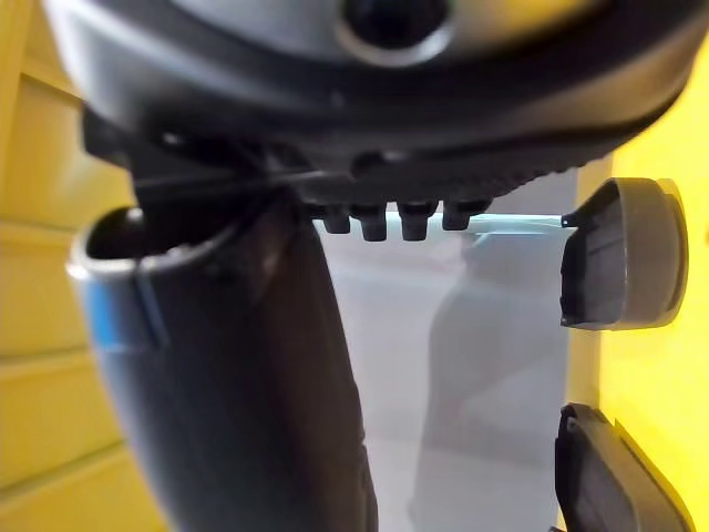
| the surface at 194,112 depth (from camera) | 4.3 centimetres |
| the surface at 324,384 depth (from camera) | 6.5 centimetres |
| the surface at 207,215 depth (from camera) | 4.9 centimetres |
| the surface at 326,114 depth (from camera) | 4.2 centimetres |
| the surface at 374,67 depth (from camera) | 4.0 centimetres |
